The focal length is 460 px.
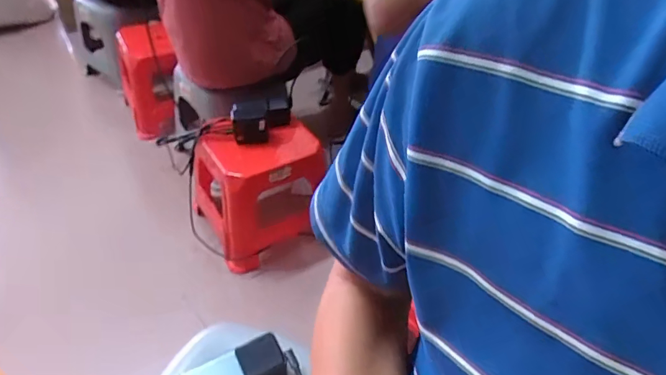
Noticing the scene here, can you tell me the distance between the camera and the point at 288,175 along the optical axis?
1048mm

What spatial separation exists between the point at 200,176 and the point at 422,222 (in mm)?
974

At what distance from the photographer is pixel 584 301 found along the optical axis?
175 mm

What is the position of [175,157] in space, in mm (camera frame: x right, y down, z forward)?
(-450, -86, 1303)

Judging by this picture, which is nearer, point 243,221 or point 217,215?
point 243,221

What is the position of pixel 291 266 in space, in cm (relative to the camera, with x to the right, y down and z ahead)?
(-10.8, 20.3, 117.0)

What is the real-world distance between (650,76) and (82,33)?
5.827ft

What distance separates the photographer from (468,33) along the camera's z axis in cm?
20.1

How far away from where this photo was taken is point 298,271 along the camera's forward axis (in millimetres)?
1186

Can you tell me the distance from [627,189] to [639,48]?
0.050m

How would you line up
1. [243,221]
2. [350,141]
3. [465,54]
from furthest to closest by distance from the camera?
[243,221], [350,141], [465,54]

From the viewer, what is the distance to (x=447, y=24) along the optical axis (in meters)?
0.207

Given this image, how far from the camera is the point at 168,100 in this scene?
1438mm

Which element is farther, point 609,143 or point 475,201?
point 475,201

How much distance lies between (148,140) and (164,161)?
11.1 centimetres

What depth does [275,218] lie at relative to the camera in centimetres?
109.2

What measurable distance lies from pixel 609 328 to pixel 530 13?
5.00 inches

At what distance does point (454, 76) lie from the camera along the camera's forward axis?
7.98 inches

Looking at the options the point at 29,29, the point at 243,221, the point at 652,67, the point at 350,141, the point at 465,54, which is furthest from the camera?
the point at 29,29

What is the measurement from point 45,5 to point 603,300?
7.395ft

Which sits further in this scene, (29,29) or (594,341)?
(29,29)

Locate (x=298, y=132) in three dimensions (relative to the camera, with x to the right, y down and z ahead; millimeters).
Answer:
(-82, -131, 1091)

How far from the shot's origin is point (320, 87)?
1.647 meters
